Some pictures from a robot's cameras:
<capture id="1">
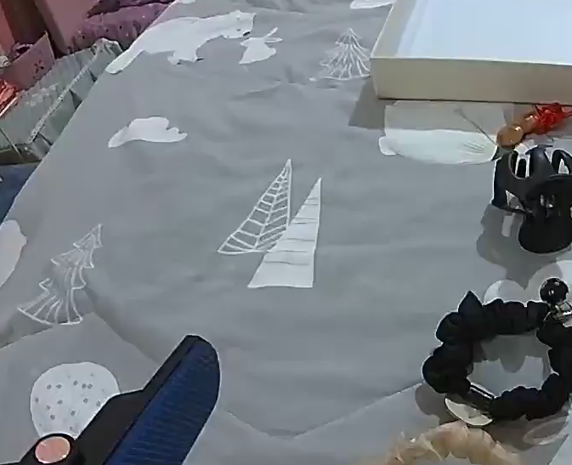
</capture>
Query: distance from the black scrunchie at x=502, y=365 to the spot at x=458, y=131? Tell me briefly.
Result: Close to 168 mm.
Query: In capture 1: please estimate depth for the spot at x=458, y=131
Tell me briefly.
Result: About 320 mm from the camera.
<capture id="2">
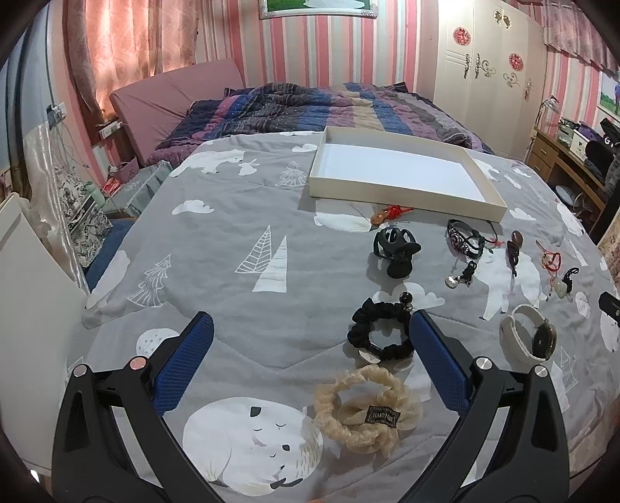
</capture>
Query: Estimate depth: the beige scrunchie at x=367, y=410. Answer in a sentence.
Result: The depth is 147 mm.
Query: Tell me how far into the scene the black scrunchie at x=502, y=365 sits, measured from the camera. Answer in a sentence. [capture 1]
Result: The camera is 210 mm from the black scrunchie at x=502, y=365.
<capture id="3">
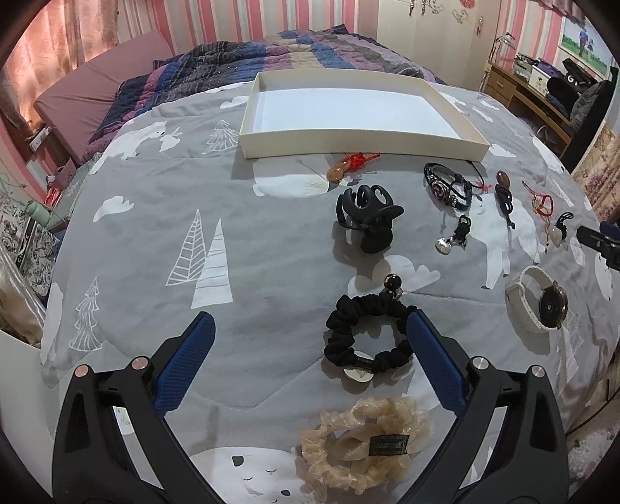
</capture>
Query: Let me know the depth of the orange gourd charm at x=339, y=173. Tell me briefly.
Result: Around 234 mm.
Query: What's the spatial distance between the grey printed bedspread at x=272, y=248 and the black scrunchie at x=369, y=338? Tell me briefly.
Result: Just about 103 mm.
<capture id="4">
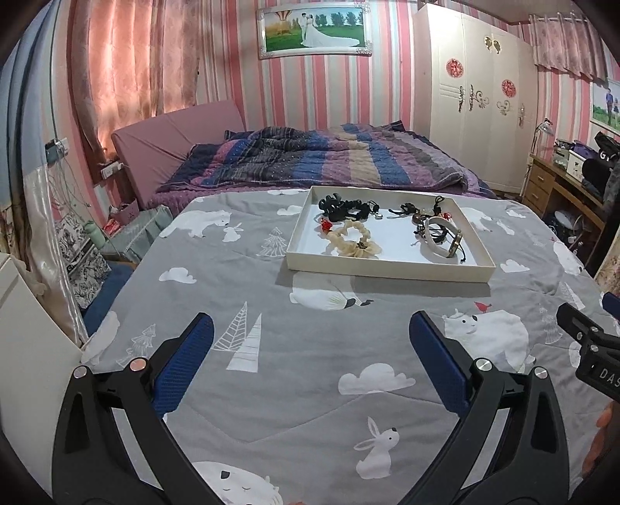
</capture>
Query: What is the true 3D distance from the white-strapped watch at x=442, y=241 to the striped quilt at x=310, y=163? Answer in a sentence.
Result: They're about 1178 mm apart.
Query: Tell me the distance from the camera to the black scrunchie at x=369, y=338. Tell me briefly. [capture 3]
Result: 157 mm.
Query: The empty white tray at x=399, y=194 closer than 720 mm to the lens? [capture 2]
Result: yes
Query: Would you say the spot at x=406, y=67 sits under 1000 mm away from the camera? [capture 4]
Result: no
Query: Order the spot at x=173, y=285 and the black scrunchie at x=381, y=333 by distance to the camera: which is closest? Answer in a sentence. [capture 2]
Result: I'd say the black scrunchie at x=381, y=333.
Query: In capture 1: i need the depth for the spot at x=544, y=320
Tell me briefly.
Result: 211 mm from the camera.
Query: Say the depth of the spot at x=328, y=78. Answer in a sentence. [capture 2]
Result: It's roughly 2364 mm from the lens.
